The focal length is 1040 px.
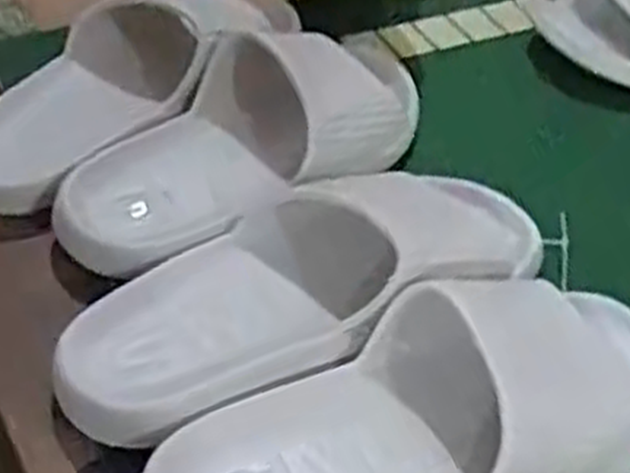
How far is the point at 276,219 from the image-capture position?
0.561 meters

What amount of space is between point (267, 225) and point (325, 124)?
3.08 inches

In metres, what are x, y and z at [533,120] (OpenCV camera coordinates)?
(0.156, -0.083, 0.750)

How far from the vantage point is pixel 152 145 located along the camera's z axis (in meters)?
0.605

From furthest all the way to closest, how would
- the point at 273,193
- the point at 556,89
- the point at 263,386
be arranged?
the point at 556,89, the point at 273,193, the point at 263,386

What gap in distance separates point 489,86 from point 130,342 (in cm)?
36.5

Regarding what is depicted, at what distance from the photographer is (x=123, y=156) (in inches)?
23.41

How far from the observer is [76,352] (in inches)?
19.73

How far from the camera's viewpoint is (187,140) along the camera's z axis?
60.8 centimetres

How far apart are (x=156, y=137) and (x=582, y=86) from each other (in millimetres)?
324

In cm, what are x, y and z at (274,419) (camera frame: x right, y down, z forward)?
(-1.8, 8.4, 47.0)

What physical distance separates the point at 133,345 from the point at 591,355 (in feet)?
0.739

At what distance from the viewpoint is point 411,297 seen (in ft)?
1.608

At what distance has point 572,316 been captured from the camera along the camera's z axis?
21.19 inches

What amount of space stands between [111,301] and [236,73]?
0.183 metres

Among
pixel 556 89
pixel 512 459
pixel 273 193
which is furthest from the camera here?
pixel 556 89

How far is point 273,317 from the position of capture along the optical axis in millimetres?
515

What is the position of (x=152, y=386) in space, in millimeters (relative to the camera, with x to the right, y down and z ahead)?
(-77, 71, 485)

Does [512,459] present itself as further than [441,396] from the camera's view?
No

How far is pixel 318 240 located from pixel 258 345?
0.277ft

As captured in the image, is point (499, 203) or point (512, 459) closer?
point (512, 459)

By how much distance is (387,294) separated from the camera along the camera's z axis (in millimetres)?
495
